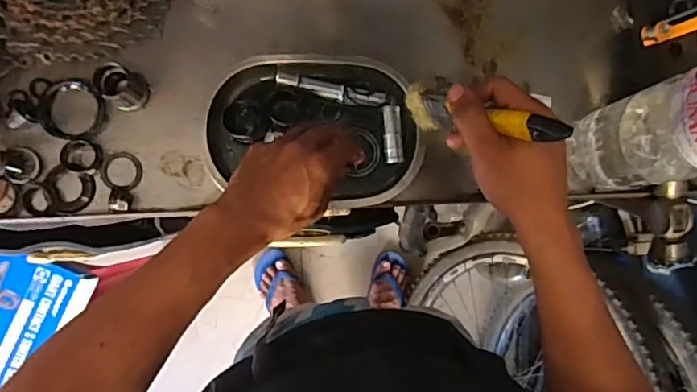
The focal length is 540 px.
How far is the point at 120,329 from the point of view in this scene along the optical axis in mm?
397

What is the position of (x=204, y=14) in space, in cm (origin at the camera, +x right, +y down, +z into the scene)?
(-14.6, -18.7, 57.7)

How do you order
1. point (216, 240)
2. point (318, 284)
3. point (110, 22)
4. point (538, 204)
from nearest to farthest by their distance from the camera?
point (538, 204) < point (216, 240) < point (110, 22) < point (318, 284)

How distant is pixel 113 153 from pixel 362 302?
323 millimetres

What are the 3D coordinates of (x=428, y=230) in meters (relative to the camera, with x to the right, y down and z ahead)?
(0.181, 0.077, 1.177)

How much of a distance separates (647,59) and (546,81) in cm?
10.8

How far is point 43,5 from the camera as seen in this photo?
0.54 meters

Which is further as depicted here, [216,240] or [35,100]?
[35,100]

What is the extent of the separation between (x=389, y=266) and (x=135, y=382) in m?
1.02

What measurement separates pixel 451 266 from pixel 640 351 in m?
0.46

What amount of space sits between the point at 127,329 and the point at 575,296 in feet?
1.09

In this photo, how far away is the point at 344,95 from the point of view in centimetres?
55.8

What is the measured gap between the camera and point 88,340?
0.39 m

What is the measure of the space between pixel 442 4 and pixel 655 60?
238 millimetres

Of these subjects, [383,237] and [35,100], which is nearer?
[35,100]

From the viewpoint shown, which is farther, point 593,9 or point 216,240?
point 593,9

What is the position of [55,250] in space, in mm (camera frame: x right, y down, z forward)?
(-450, 86, 874)

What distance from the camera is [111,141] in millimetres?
560

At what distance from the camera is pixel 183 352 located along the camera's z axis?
4.495 feet

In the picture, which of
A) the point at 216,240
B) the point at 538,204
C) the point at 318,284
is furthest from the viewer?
the point at 318,284

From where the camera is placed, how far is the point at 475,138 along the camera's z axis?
1.337 feet

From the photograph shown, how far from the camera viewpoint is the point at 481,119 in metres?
0.41

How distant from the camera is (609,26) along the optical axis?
59.5cm
